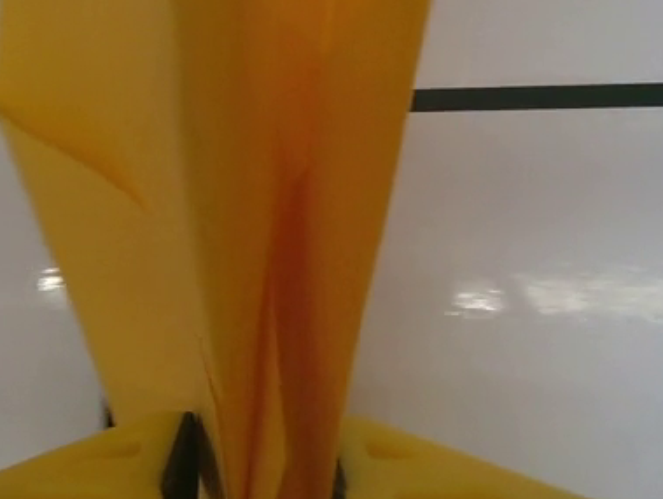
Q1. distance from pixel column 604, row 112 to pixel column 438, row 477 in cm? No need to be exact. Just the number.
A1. 7

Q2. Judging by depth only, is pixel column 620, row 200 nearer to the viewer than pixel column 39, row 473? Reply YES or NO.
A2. NO.

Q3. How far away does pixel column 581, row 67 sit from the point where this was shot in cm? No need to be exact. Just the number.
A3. 12

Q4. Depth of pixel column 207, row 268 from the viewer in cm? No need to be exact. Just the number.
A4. 12

